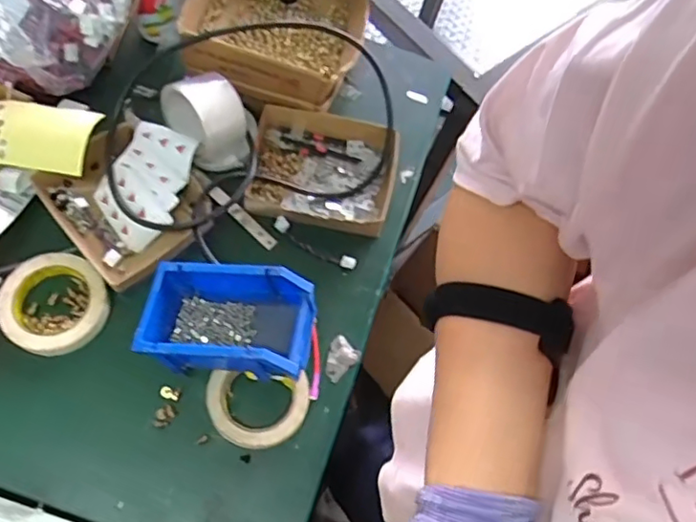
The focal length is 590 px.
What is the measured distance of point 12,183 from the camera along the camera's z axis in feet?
2.149

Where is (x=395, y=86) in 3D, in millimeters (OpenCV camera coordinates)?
(67, -249, 837)

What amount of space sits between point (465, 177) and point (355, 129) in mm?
412

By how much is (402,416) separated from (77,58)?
578 mm

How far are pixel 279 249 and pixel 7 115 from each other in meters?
0.349

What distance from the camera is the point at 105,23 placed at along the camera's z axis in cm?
69.6

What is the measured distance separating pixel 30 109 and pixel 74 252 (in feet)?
0.587

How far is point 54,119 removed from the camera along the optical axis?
65.9 cm

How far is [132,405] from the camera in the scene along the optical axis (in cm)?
61.9

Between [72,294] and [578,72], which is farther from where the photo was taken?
[72,294]

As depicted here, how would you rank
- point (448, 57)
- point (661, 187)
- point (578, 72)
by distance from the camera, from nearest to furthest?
1. point (661, 187)
2. point (578, 72)
3. point (448, 57)

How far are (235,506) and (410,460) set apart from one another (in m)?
0.204

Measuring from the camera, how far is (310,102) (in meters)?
0.739

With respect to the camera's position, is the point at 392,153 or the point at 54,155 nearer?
the point at 54,155

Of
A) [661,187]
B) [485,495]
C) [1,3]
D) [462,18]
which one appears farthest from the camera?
[462,18]

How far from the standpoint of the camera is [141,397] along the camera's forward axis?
2.044 feet

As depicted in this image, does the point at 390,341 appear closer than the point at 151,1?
No

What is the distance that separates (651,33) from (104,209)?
620 millimetres

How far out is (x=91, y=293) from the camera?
64.1 centimetres

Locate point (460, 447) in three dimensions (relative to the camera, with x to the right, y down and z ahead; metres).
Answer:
(0.062, 0.104, 0.326)

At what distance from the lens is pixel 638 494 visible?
0.794ft

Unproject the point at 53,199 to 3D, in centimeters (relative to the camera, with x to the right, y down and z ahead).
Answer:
(-35.2, -7.4, 69.1)

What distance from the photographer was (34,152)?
65.0 cm
